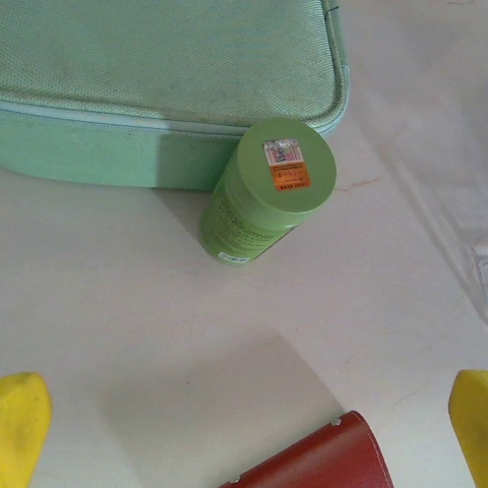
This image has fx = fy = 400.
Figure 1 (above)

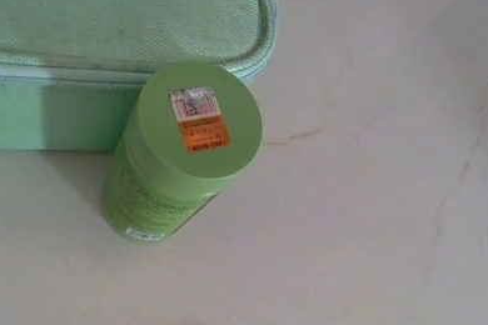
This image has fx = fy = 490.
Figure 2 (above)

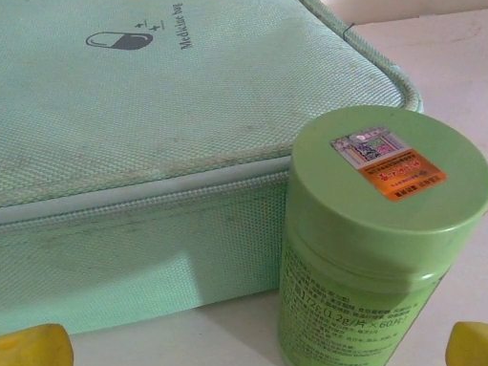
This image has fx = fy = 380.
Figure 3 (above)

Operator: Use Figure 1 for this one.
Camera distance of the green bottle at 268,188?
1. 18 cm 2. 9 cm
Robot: 1
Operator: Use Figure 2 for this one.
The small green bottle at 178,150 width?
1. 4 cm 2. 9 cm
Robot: 1
